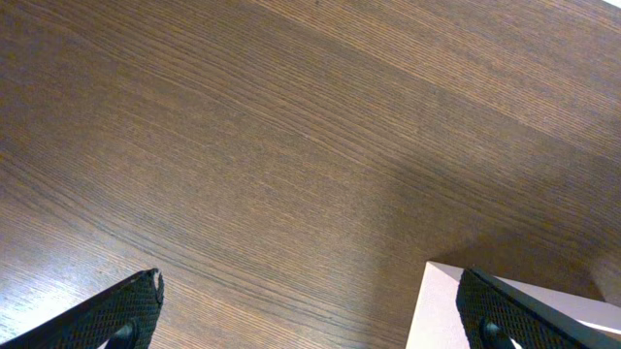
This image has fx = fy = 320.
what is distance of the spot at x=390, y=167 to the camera It's 0.312 m away.
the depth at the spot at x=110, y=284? About 0.306 m from the camera.
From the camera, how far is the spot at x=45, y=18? 0.312 m.
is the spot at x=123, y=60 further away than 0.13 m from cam Yes
